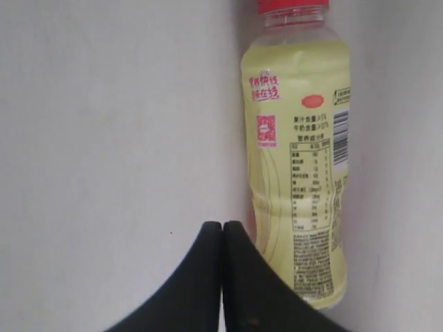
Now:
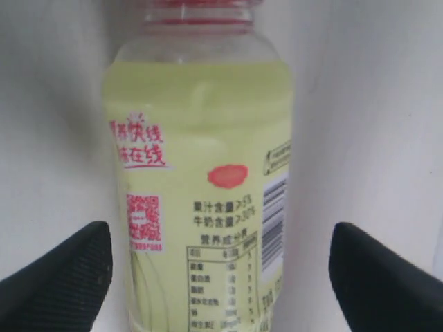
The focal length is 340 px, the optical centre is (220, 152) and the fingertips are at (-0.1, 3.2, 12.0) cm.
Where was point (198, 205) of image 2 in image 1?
[296, 119]
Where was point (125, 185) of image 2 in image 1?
[256, 111]
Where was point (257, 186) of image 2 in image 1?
[329, 109]
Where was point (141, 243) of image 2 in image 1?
[265, 143]
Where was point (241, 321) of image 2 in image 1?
[322, 189]
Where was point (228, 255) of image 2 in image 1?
[313, 147]
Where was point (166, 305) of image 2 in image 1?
[278, 178]
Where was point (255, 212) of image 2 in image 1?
[328, 126]
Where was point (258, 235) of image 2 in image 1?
[330, 140]
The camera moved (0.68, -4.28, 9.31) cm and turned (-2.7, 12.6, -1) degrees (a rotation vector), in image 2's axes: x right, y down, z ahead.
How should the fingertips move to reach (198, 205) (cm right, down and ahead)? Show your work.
In image 1: (296, 119)
Lens distortion: small
Corrected for the turn = (296, 119) rotated by (2.7, -12.6, 1) degrees = (221, 104)
Disparity in y = 104 - 205 = -101 px
Pixels from centre = 104 - 152 = -48 px
Depth = (focal length * move down - pixels from centre * move ahead) / disparity = (340 * (-4.28) - (-48) * 9.31) / (-101) = (-1455.2 - (-446.88)) / (-101) = -1008.32 / (-101) = 10.0 cm
Right of the camera = (x - centre x) * depth / focal length = (198 - 220) * 10.0 / 340 = -0.6 cm
Down from the camera = (y - centre y) * depth / focal length = (205 - 152) * 10.0 / 340 = 1.6 cm
Offset = (right, down, depth) - fingertips = (-0.6, 1.6, 10.0) - (-0.1, 3.2, 12.0) = (-0.5, -1.6, -2.0) cm
Between the fingers? no
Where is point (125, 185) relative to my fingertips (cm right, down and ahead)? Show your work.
In image 1: (256, 111)
Lens distortion: small
Corrected for the turn = (256, 111) rotated by (2.7, -12.6, 1) degrees = (182, 95)
Disparity in y = 95 - 185 = -90 px
Pixels from centre = 95 - 152 = -57 px
Depth = (focal length * move down - pixels from centre * move ahead) / disparity = (340 * (-4.28) - (-57) * 9.31) / (-90) = (-1455.2 - (-530.67)) / (-90) = -924.53 / (-90) = 10.3 cm
Right of the camera = (x - centre x) * depth / focal length = (125 - 220) * 10.3 / 340 = -2.9 cm
Down from the camera = (y - centre y) * depth / focal length = (185 - 152) * 10.3 / 340 = 1.0 cm
Offset = (right, down, depth) - fingertips = (-2.9, 1.0, 10.3) - (-0.1, 3.2, 12.0) = (-2.8, -2.2, -1.7) cm
Between the fingers? no
